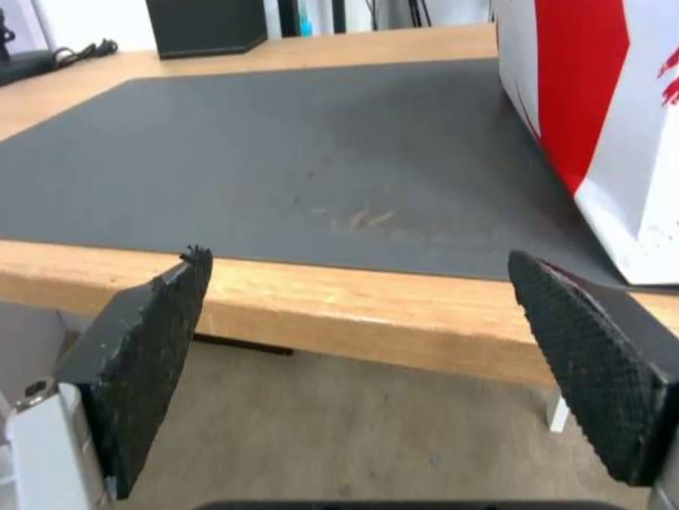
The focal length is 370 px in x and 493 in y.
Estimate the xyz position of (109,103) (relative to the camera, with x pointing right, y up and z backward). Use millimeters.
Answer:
(-340, 168, -536)

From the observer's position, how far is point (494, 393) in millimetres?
1205

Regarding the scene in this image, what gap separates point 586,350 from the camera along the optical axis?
92mm

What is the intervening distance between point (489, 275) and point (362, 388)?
1104 millimetres

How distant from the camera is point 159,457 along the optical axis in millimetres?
1158

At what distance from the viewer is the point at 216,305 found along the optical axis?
8.89 inches

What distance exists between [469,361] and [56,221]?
1.091ft

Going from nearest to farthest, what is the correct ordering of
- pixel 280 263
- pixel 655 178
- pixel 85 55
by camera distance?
pixel 655 178
pixel 280 263
pixel 85 55

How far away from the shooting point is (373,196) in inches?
11.17

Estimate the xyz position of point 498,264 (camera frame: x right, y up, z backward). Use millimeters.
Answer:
(93, -4, -215)

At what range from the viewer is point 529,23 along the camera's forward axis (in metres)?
0.263

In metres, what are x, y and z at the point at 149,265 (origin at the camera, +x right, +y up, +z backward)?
(-0.133, -0.006, -0.255)

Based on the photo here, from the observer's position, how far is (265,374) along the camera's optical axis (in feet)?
4.387

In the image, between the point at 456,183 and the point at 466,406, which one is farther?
the point at 466,406

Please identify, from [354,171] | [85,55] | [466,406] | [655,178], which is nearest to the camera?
[655,178]

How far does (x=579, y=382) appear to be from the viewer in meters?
0.094

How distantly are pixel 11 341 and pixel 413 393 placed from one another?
4.449 feet

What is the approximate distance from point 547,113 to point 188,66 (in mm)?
659

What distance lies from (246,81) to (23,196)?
29.9cm

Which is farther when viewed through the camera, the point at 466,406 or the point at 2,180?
the point at 466,406

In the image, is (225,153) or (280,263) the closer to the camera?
(280,263)

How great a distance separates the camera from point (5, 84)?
0.757 meters

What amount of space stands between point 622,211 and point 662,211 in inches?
0.61
